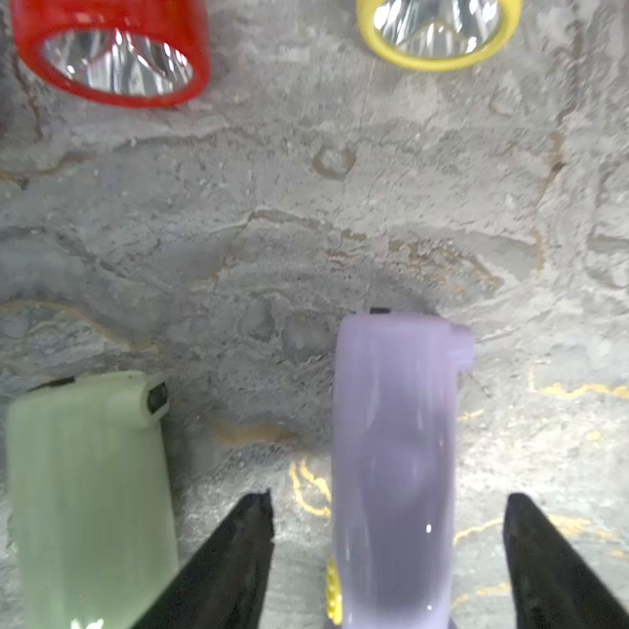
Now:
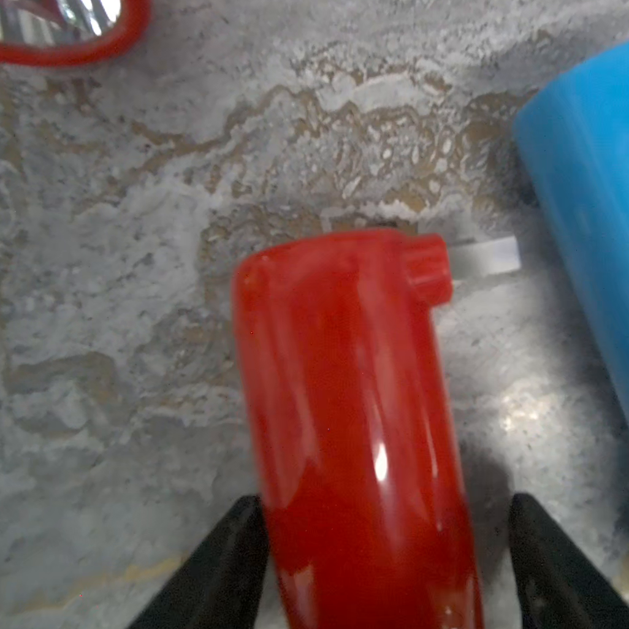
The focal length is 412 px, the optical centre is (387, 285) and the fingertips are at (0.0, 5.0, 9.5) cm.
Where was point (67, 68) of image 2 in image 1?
out of view
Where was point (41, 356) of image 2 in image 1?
[614, 233]
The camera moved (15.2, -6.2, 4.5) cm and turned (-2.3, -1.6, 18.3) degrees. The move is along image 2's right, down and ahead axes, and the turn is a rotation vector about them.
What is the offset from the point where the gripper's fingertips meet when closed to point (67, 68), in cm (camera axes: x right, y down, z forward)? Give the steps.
Match in image 1: out of view, so can't triangulate
Depth ≈ 9.1 cm
Right of the camera ≈ -7.1 cm
Down from the camera ≈ -4.5 cm
From the fingertips = (right, down, depth) − fingertips = (-7.1, -4.5, 9.1) − (0.0, 5.0, 9.5) = (-7.1, -9.5, -0.4) cm
Between the fingers? no
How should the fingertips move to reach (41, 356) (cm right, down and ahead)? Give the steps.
Match in image 1: (614, 233)
Lens distortion: small
Corrected for the turn = (614, 233) rotated by (2.3, 1.6, -18.3) degrees = (600, 143)
Disparity in x = 600 − 41 = 559 px
Pixels from centre = 600 − 387 = 213 px
Depth = (focal length × move right − pixels from centre × move ahead) / disparity = (412 × 15.2 − 213 × 4.5) / 559 = (6262.4 − 958.5) / 559 = 5303.9 / 559 = 9.5 cm
Right of the camera = (x − centre x) × depth / focal length = (41 − 387) × 9.5 / 412 = -8.0 cm
Down from the camera = (y − centre y) × depth / focal length = (356 − 285) × 9.5 / 412 = 1.6 cm
From the fingertips = (right, down, depth) − fingertips = (-8.0, 1.6, 9.5) − (0.0, 5.0, 9.5) = (-8.0, -3.4, 0.0) cm
Between the fingers? no
